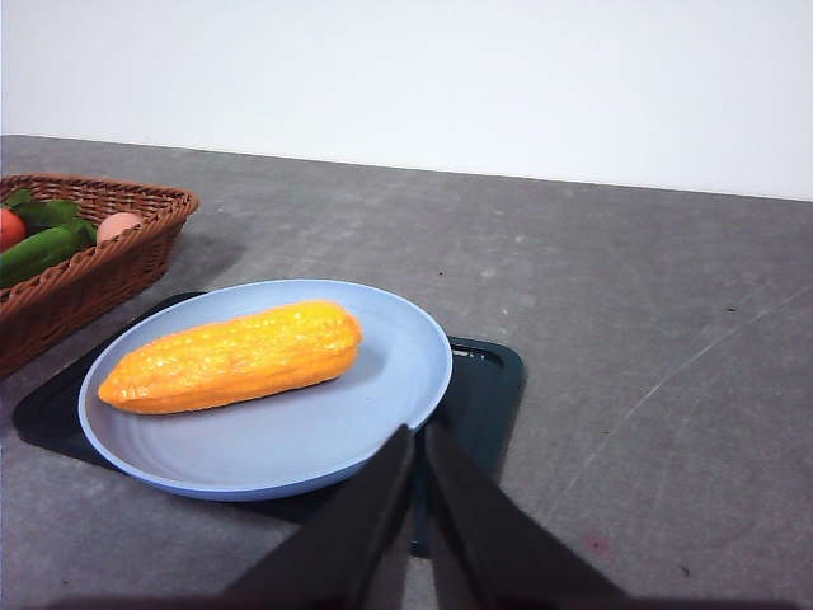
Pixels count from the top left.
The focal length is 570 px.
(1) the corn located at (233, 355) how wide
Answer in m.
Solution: That'd be about 0.046 meters.
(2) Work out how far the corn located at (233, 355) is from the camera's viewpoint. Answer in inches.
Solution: About 11.9 inches from the camera.
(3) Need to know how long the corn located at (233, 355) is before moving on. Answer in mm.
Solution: About 138 millimeters, I think.
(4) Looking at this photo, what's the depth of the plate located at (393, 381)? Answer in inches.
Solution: I'd estimate 13.5 inches.
